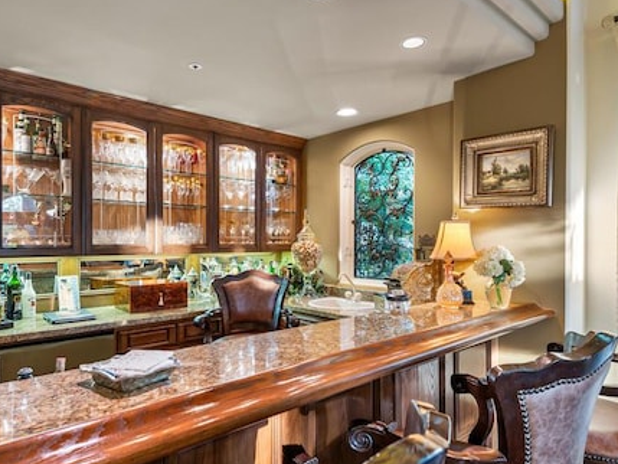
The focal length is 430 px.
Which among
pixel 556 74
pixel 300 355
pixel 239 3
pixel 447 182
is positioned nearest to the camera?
pixel 300 355

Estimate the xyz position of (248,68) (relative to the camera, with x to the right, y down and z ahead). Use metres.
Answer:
(-0.39, -1.04, 2.75)

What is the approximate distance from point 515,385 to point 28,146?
317 centimetres

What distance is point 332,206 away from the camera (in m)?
4.45

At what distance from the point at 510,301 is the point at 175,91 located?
8.90 ft

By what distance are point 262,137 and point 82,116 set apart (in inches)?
66.8

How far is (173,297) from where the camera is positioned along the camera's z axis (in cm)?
335

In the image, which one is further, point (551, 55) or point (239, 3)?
point (551, 55)

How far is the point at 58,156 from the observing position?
299cm

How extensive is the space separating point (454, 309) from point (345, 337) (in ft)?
3.33

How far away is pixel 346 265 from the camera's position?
442 centimetres

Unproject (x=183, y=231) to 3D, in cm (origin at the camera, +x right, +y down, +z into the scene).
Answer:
(-110, 0, 368)

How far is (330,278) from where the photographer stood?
4484 millimetres

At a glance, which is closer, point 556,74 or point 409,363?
point 409,363

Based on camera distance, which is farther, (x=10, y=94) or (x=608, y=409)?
(x=10, y=94)

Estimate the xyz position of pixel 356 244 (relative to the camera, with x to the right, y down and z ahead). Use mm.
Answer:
(476, 131, 4418)

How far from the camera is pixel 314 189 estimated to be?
4.60 meters

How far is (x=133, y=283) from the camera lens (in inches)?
130

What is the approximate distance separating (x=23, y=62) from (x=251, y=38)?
1.45 metres

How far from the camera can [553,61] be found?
2693 mm

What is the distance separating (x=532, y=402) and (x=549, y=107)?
2178mm

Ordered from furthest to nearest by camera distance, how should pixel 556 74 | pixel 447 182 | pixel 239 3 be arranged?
pixel 447 182, pixel 556 74, pixel 239 3

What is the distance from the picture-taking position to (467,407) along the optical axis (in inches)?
91.2
